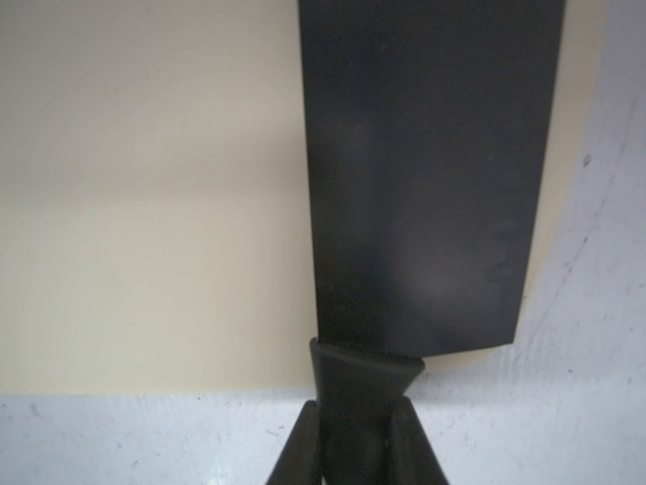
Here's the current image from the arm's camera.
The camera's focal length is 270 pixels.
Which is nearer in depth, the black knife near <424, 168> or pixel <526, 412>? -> black knife near <424, 168>
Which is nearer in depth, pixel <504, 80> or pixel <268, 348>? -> pixel <504, 80>
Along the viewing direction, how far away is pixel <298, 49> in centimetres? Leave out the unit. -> 7.3
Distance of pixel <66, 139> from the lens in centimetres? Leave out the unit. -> 8.0
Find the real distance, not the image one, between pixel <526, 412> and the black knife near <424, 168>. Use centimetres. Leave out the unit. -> 10.0
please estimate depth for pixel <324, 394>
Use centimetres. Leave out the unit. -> 7.5
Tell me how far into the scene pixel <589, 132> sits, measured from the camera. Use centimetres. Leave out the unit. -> 8.1
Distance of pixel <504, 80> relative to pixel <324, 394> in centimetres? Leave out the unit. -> 9.5
